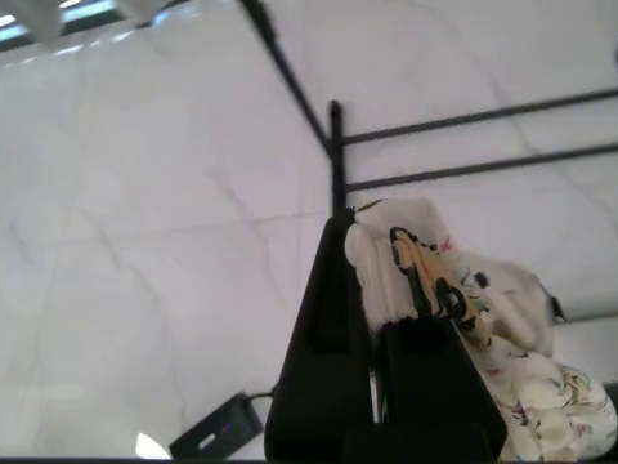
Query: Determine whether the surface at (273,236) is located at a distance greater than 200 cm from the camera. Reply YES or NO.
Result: NO
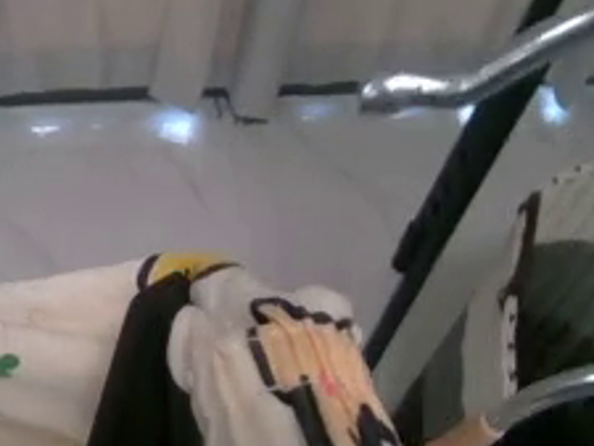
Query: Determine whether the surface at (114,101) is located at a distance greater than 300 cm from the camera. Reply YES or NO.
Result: NO
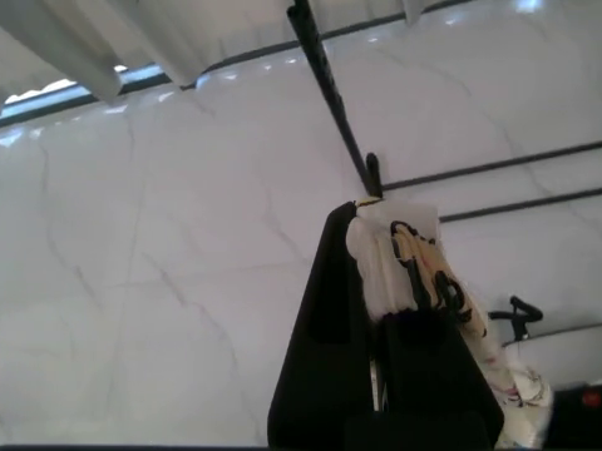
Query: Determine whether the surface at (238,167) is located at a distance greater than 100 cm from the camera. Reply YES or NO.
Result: YES
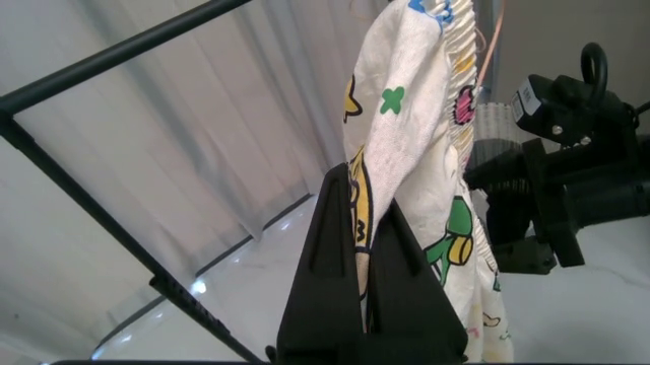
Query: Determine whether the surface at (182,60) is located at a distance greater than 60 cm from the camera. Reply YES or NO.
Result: YES
